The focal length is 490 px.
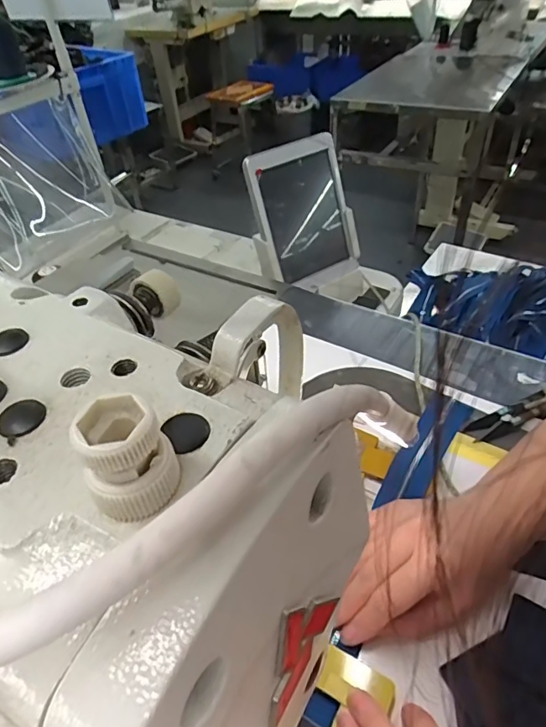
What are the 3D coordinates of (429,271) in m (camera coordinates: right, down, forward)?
(0.353, -0.210, 1.107)

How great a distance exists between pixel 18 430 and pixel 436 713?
295 mm

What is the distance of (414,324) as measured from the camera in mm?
550

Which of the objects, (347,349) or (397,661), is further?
(347,349)

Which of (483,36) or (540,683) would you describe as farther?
(483,36)

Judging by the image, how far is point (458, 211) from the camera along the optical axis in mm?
2605

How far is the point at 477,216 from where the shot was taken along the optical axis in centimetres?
261.2

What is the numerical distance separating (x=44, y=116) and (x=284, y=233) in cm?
45.9

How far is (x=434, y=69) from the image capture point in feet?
7.496

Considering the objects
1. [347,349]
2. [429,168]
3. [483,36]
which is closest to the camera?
[347,349]

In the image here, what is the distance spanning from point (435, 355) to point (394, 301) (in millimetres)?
294

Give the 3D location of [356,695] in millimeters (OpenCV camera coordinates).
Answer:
(48, 190, 292)

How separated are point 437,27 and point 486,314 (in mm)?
2053

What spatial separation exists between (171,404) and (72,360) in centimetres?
3.8

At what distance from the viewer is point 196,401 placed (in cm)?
13.0

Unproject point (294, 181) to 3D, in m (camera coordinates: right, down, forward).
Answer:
(0.031, -0.260, 0.689)

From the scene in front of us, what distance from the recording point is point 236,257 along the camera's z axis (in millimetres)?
925

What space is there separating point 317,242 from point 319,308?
0.626 feet

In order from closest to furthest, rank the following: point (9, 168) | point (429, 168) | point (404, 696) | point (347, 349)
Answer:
point (404, 696)
point (347, 349)
point (9, 168)
point (429, 168)

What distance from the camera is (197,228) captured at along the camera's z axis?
0.966 m

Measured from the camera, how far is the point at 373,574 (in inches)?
12.39

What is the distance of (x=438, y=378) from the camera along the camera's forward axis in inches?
19.29
